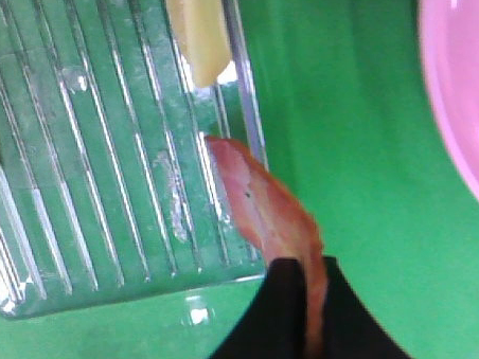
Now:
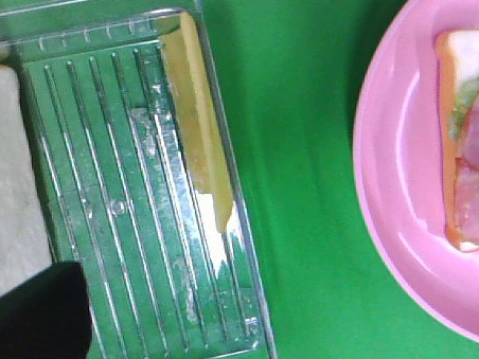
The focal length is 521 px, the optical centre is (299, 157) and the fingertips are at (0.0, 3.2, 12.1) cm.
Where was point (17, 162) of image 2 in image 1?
out of view
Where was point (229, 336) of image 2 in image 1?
[230, 258]
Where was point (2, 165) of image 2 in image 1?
out of view
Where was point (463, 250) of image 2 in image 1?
out of view
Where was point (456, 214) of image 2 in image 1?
out of view
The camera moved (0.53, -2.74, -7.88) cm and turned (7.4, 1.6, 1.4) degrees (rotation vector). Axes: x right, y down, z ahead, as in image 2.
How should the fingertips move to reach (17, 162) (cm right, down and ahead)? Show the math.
Match in image 1: out of view, so can't triangulate
Depth ≈ 24.5 cm
Right of the camera ≈ -13.1 cm
Down from the camera ≈ 0.2 cm
Offset = (right, down, depth) - fingertips = (-13.1, 0.2, 24.5) - (0.0, 3.2, 12.1) = (-13.1, -3.0, 12.4) cm
Between the fingers? no
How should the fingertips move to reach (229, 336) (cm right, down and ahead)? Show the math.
Match in image 1: (230, 258)
Lens distortion: small
With the camera's turn undone = (230, 258) rotated by (-7.4, -1.6, -1.4) degrees = (216, 333)
Parallax in x = 216 - 229 = -13 px
Pixels from centre = 216 - 299 = -83 px
Depth = (focal length * move right - pixels from centre * move ahead) / parallax = (521 * 0.53 - (-83) * (-7.88)) / (-13) = (276.13 - 654.04) / (-13) = -377.91 / (-13) = 29.1 cm
Right of the camera = (x - centre x) * depth / focal length = (229 - 299) * 29.1 / 521 = -3.9 cm
Down from the camera = (y - centre y) * depth / focal length = (336 - 157) * 29.1 / 521 = 10.0 cm
Offset = (right, down, depth) - fingertips = (-3.9, 10.0, 29.1) - (0.0, 3.2, 12.1) = (-3.9, 6.8, 17.0) cm
Between the fingers? no
